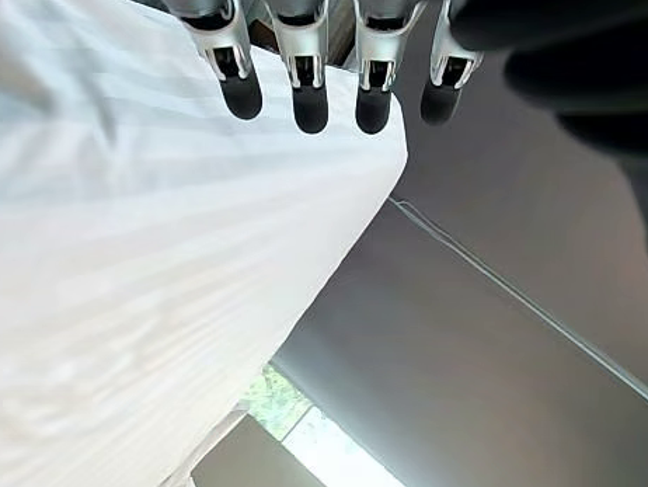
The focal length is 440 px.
Seen from the camera, pixel (467, 448) lies at a depth of 1.42 meters.
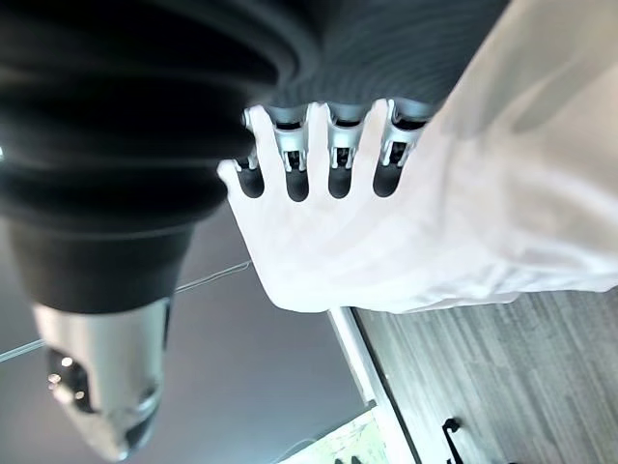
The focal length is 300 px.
Seen from the camera, pixel (239, 367) lies at a depth of 1.57 meters.
